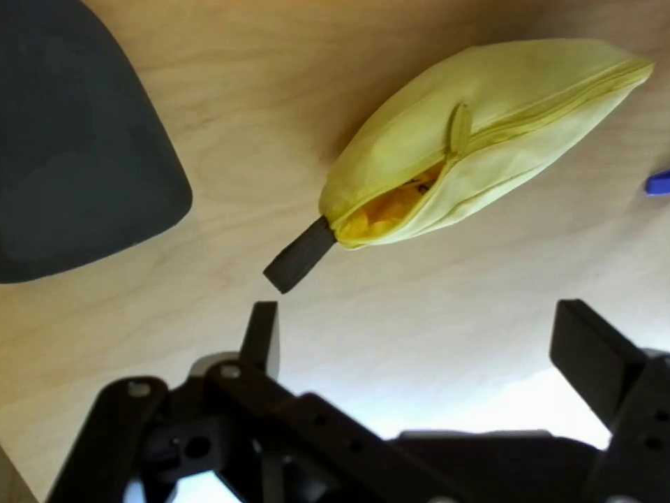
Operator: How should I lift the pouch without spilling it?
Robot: Zip it up first.
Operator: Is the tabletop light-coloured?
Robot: Yes, it's pale wood.
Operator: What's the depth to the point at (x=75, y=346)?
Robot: roughly 0.287 m
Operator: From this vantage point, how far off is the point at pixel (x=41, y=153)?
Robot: roughly 0.201 m
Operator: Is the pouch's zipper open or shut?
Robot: Open
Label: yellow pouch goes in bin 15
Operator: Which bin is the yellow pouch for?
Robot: The yellow pouch goes in bin 15.
